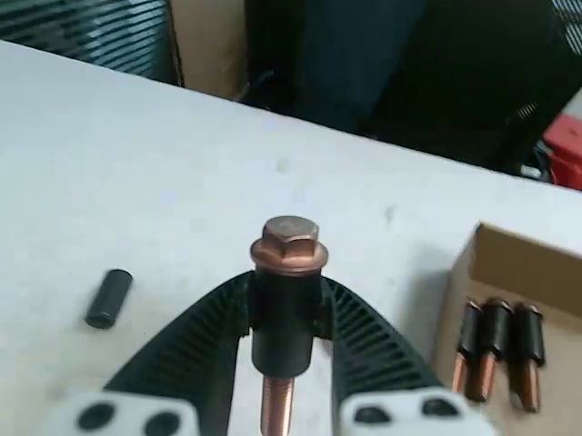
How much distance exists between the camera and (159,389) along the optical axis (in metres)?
0.081

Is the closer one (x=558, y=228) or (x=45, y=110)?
(x=558, y=228)

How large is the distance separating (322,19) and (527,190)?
0.896 ft

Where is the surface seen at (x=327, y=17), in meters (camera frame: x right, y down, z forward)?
(0.029, -0.213, 0.436)

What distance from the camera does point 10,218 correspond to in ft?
0.994

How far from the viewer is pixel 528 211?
373 millimetres

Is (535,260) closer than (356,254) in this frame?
Yes

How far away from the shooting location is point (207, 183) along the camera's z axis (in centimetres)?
36.0

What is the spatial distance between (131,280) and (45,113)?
26.4 cm

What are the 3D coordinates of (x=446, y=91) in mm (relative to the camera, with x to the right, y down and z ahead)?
(202, -176, 569)

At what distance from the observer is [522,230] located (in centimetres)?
35.0

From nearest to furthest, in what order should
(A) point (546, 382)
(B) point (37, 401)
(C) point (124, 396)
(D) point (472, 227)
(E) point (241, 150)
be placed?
1. (C) point (124, 396)
2. (B) point (37, 401)
3. (A) point (546, 382)
4. (D) point (472, 227)
5. (E) point (241, 150)

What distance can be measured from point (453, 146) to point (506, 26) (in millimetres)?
188

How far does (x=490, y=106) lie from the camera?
1.866 ft

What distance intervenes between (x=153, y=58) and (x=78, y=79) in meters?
0.597

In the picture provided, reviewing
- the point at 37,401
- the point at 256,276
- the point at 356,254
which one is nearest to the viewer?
the point at 256,276

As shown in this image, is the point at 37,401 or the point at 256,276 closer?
the point at 256,276

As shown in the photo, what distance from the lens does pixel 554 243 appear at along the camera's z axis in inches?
13.47

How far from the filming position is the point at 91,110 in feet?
1.435

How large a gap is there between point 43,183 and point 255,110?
0.755ft

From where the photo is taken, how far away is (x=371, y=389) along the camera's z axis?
0.083 meters

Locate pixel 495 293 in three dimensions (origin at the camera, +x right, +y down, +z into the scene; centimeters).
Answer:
(13.7, 5.3, 29.0)

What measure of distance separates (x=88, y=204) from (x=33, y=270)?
7.0 cm
